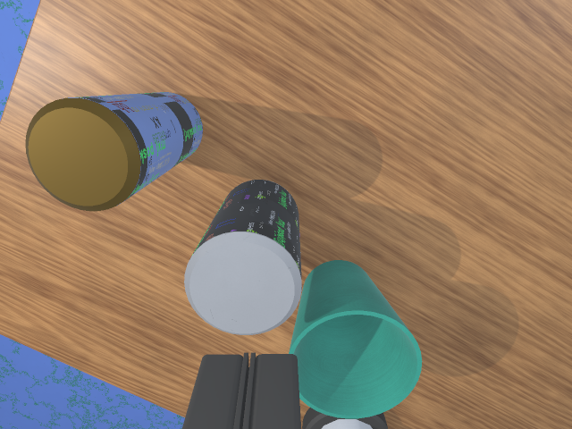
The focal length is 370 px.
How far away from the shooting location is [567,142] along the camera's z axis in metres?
0.291

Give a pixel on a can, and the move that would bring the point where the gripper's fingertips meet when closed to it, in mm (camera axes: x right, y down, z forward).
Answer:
[248,261], offset (-9, -26, 78)

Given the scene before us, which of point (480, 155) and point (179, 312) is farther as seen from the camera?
point (179, 312)

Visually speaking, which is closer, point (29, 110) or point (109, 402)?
point (29, 110)

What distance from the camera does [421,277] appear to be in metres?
0.334

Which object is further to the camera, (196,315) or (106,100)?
(196,315)

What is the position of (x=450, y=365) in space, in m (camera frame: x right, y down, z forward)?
(0.164, 0.151, 0.366)

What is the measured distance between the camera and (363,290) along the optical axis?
0.265 m

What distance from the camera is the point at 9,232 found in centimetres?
32.6

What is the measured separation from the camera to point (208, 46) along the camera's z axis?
0.894 ft

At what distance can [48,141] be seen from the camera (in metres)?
0.164

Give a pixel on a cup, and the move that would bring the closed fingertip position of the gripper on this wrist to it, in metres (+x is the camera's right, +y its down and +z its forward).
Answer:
(351, 346), offset (0.068, 0.062, 0.199)

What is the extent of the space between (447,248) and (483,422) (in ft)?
0.700

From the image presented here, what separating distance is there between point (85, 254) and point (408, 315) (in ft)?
1.000

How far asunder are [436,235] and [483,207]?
4.4cm

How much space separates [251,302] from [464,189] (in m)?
0.208

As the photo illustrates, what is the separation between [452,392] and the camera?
378mm

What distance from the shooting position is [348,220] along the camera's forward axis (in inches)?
12.46

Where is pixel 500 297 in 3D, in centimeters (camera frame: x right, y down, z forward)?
(19.9, 7.7, 33.9)
